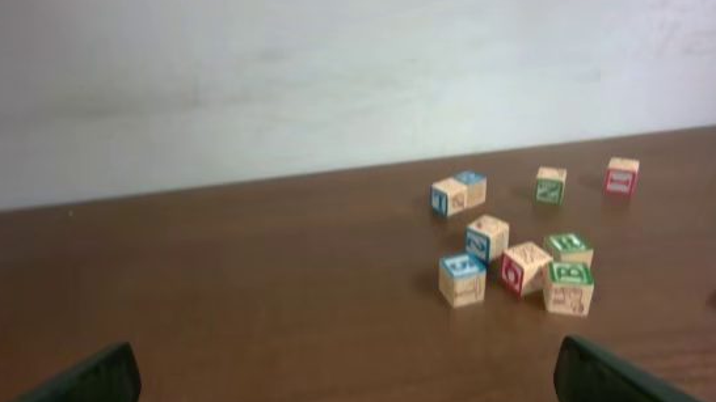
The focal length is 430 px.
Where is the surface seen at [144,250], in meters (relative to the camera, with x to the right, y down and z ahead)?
(-0.244, 0.057, 0.479)

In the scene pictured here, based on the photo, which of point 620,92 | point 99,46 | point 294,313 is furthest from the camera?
point 620,92

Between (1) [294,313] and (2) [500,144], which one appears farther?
(2) [500,144]

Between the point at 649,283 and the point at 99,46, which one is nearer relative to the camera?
the point at 649,283

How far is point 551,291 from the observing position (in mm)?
339

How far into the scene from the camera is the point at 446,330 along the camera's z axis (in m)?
0.338

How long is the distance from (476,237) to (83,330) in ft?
1.210

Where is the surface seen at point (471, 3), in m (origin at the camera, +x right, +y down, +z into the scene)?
(0.147, -0.256, 0.558)

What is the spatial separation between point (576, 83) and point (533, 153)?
11.6 cm

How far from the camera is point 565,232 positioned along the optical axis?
1.473ft

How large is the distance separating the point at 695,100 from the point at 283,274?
26.54 inches

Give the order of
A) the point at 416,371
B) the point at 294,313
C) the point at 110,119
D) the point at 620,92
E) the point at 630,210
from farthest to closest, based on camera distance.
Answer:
the point at 620,92
the point at 110,119
the point at 630,210
the point at 294,313
the point at 416,371

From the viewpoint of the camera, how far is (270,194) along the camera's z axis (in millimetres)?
583

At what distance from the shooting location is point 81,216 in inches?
22.30

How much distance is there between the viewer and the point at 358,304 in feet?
1.225

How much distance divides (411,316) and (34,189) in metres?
0.584

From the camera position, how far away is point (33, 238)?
1.712 feet

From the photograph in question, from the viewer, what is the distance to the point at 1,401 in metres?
0.305

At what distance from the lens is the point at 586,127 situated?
2.161ft

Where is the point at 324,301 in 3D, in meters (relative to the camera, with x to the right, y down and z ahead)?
(-0.030, 0.090, 0.379)

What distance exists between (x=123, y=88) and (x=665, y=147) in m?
0.760

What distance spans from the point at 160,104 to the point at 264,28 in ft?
0.572

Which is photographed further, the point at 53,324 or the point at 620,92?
the point at 620,92
